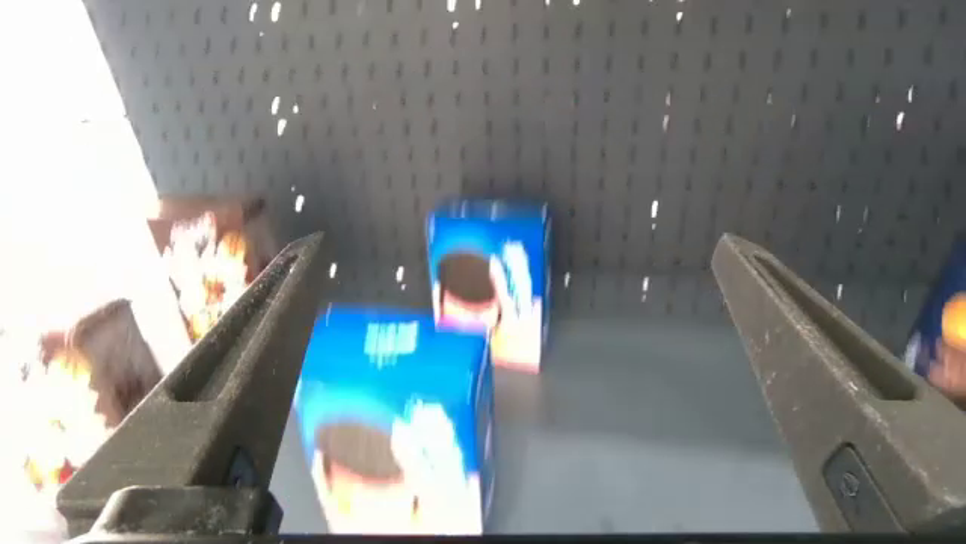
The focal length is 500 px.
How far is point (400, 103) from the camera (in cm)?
43.1
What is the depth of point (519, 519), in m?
0.313
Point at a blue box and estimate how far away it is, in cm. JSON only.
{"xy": [488, 234], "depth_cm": 38.6}
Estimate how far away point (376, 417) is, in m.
0.249
